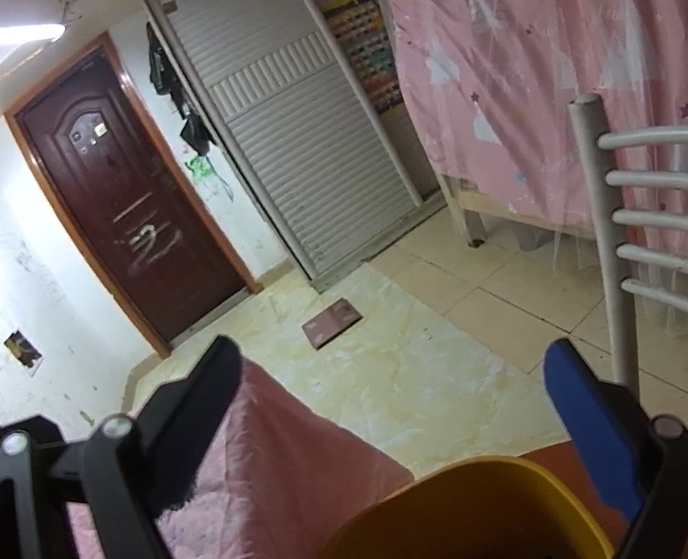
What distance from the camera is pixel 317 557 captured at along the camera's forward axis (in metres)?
0.295

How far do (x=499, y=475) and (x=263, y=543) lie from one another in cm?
19.9

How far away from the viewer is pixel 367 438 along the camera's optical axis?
124.3 centimetres

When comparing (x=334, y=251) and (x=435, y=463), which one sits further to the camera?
(x=334, y=251)

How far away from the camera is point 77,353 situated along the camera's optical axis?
82.98 inches

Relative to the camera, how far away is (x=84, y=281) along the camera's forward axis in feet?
7.780

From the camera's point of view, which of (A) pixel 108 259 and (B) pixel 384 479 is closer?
(B) pixel 384 479

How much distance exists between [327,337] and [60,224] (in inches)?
76.21

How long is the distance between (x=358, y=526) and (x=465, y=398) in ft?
3.051

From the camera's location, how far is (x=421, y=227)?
2254mm

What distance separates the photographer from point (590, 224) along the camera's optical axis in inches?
39.49

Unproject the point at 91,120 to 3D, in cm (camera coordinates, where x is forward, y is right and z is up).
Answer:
(219.3, -171.4, 98.4)

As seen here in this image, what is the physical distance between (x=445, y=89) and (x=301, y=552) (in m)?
1.410

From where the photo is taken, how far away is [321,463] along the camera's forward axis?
0.380m

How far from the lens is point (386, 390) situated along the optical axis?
4.524 feet

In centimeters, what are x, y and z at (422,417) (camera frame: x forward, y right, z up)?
(119.5, 23.0, -43.0)

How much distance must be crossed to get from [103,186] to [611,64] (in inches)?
108.94

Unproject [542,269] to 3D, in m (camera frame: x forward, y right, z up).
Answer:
(1.411, 0.741, 0.026)

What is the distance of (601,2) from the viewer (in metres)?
0.621

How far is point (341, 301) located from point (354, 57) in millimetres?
1293

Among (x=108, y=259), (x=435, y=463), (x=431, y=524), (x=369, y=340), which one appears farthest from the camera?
(x=108, y=259)

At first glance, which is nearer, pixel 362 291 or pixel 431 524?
pixel 431 524

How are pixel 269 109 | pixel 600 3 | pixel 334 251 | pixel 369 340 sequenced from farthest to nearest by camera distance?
pixel 334 251 > pixel 269 109 > pixel 369 340 > pixel 600 3
